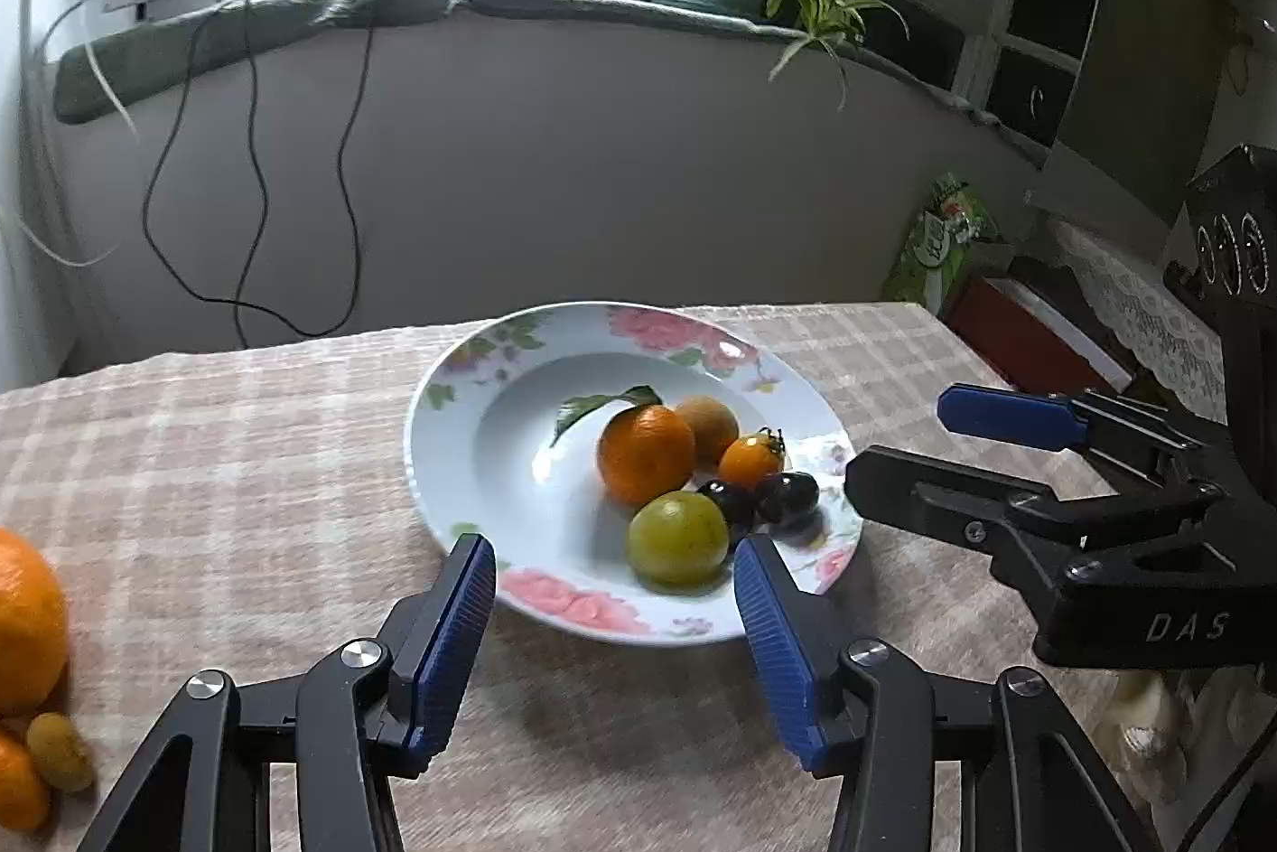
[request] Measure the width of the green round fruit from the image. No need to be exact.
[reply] That'd be about 0.03 m.
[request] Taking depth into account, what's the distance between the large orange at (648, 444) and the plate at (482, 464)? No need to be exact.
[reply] About 0.06 m, straight-line.
